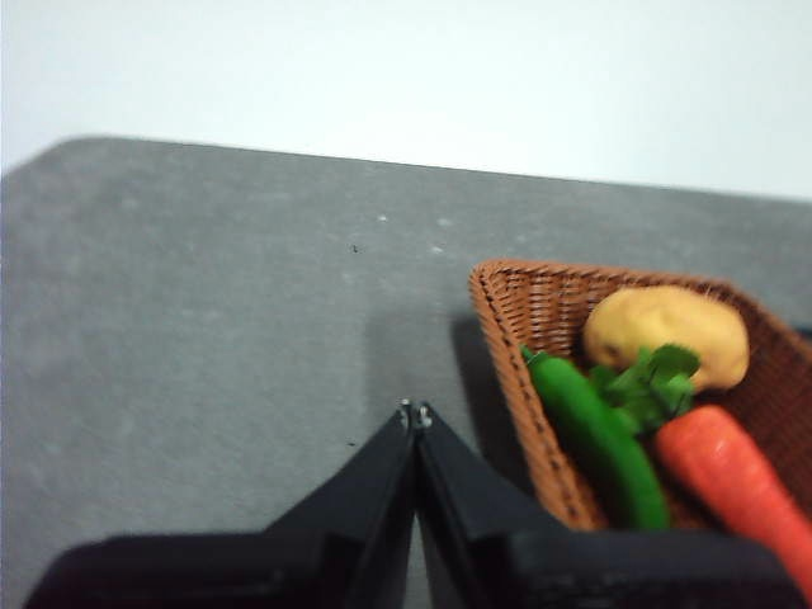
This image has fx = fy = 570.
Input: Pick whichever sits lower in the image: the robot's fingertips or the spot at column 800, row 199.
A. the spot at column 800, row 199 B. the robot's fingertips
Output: B
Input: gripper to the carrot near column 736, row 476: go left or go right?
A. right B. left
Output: A
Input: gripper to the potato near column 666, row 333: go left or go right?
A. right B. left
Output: A
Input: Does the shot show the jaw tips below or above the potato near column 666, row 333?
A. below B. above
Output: A
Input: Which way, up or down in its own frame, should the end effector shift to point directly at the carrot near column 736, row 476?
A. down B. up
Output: A
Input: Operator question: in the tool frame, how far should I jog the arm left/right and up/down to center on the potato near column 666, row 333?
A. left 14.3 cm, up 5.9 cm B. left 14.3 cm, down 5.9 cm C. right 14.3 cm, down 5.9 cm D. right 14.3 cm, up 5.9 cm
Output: C
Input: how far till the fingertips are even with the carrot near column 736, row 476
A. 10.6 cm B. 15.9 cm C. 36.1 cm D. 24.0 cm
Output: A
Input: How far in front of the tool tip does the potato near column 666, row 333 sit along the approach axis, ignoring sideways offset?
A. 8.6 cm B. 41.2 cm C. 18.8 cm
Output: C
